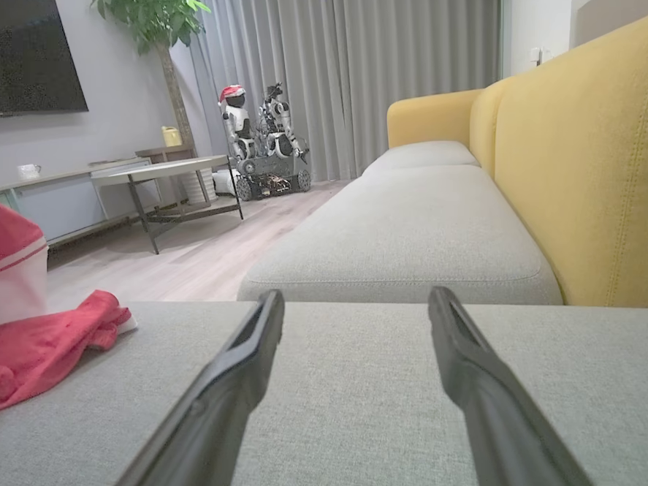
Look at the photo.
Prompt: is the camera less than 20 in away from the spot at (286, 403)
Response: Yep

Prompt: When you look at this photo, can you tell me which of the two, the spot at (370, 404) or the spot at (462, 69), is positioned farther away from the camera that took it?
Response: spot at (462, 69)

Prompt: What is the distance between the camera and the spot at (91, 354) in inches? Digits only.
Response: 15.8

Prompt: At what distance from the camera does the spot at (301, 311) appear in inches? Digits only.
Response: 17.1

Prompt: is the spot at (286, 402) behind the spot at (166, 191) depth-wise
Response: Nope

